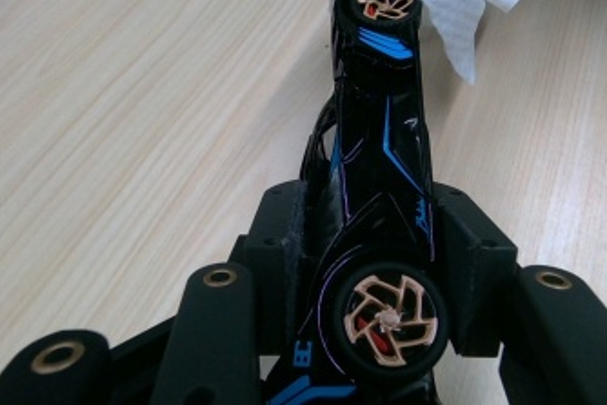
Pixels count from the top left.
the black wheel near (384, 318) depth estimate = 69 mm
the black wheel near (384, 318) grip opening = 21 mm
